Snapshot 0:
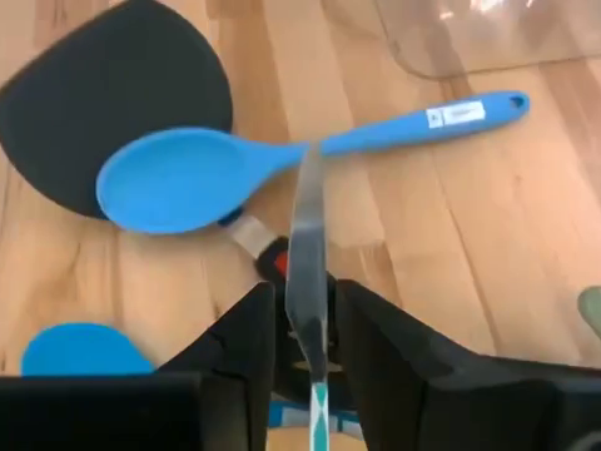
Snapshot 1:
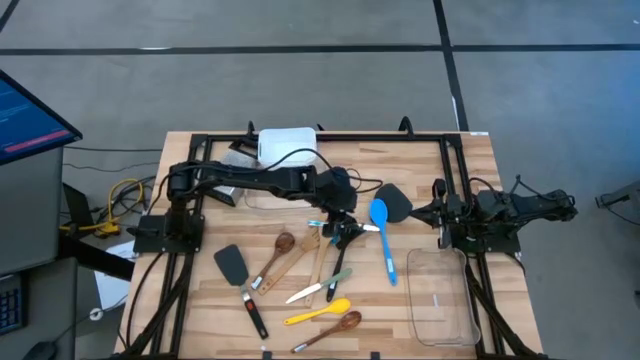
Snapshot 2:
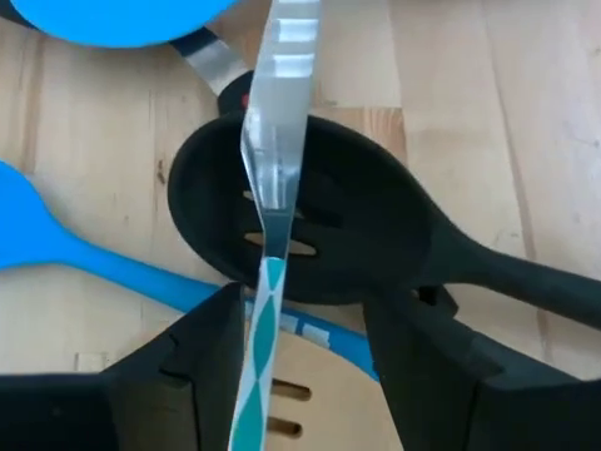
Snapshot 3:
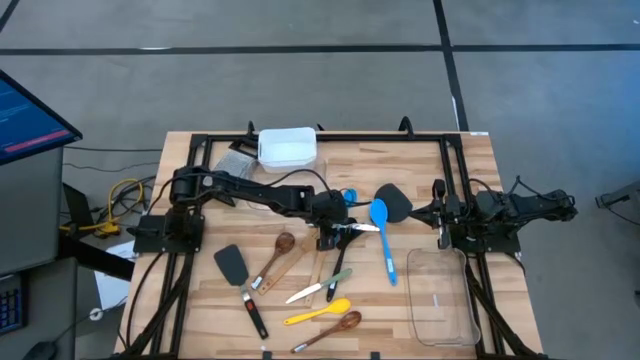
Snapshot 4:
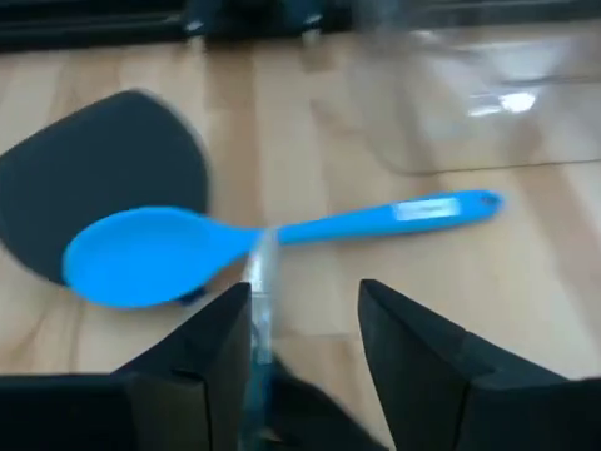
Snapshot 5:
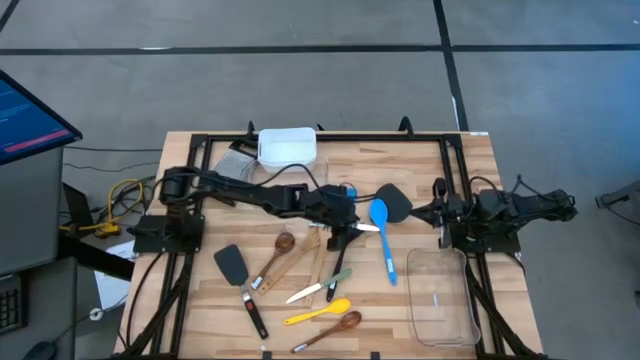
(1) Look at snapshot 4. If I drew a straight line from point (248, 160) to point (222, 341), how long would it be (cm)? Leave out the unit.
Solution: 24.6
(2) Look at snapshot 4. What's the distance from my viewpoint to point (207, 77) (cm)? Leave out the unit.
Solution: 35.6
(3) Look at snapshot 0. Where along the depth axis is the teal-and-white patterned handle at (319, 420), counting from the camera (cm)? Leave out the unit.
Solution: 16.5
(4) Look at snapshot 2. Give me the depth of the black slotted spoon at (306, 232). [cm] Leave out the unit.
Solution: 13.7
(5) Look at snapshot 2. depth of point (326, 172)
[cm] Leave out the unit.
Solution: 13.4
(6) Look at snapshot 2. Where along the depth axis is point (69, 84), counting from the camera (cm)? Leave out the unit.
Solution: 16.8
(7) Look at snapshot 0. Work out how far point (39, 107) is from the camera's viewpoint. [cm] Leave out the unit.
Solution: 20.2
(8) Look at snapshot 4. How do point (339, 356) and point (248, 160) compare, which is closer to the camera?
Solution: point (339, 356)
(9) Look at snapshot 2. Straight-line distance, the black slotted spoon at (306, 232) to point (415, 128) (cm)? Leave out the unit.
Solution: 7.6
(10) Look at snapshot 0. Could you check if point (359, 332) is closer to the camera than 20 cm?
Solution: yes
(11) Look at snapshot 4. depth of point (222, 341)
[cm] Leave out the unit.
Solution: 7.0
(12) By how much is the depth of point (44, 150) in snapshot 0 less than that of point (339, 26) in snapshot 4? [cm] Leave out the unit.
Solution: 19.0
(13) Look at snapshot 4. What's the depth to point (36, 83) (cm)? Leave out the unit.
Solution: 34.6
